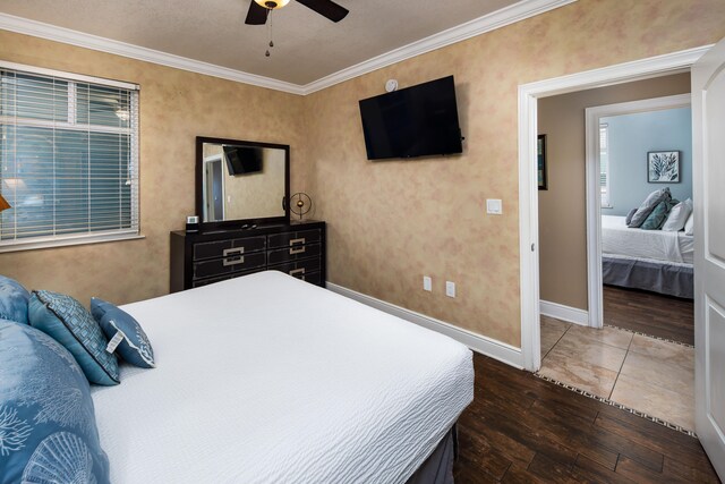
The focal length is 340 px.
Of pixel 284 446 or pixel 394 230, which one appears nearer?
pixel 284 446

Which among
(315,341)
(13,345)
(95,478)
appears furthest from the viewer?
(315,341)

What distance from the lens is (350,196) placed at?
12.7 feet

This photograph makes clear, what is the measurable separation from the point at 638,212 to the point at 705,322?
12.3ft

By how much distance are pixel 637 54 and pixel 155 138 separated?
3.80 metres

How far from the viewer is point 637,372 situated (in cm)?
245

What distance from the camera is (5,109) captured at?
8.45ft

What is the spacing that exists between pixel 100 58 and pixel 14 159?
3.57 ft

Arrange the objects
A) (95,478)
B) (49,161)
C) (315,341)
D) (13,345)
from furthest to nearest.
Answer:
(49,161) > (315,341) > (13,345) > (95,478)

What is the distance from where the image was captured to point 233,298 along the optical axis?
2.10 m

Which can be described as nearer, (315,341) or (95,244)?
(315,341)

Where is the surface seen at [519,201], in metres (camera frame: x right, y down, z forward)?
(1.16, -0.30, 2.48)

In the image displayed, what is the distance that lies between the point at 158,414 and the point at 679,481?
2245 millimetres

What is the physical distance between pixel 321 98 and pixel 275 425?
388 centimetres

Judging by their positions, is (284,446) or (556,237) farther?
(556,237)

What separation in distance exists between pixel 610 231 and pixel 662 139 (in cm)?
280

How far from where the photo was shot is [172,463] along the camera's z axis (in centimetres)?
86

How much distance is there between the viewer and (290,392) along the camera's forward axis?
1.15 meters

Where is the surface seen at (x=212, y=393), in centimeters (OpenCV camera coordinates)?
(-51, 52, 115)

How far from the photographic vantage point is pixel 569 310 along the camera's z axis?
134 inches

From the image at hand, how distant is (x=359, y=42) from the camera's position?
2977mm

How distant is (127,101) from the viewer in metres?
3.09

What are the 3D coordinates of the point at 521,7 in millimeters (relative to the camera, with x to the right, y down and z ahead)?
(1105, -1629, 2334)
